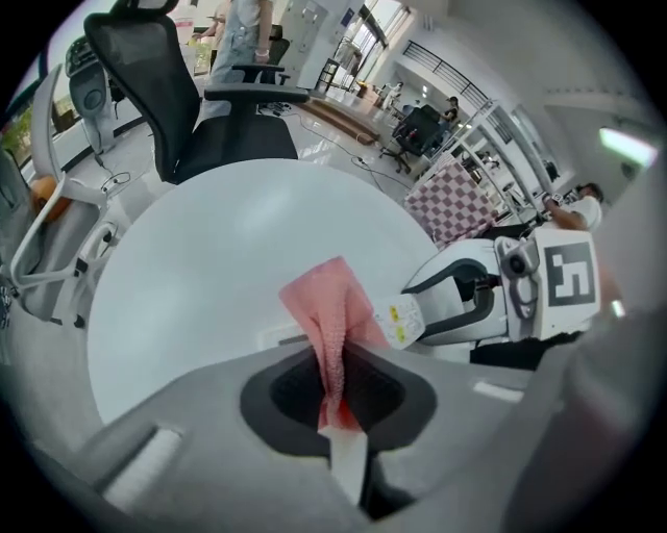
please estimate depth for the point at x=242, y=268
12.7cm.

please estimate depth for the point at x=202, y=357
8.6cm.

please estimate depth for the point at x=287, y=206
17.4cm.

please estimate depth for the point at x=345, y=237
19.3cm.

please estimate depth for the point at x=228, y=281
11.7cm.

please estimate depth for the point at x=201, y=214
12.6cm.

